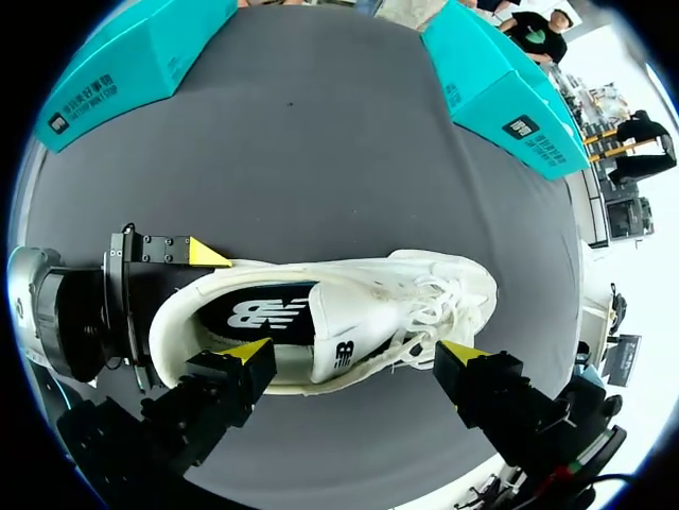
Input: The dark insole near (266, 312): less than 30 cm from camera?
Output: yes
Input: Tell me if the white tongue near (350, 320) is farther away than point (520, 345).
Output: no
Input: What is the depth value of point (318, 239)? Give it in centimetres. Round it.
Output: Point (318, 239) sits about 20 cm away.
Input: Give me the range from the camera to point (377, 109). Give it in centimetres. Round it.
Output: 23 cm or so.
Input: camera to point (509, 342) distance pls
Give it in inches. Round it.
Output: It's 11 in away.
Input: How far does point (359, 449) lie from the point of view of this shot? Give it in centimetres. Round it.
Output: About 20 cm from the camera.
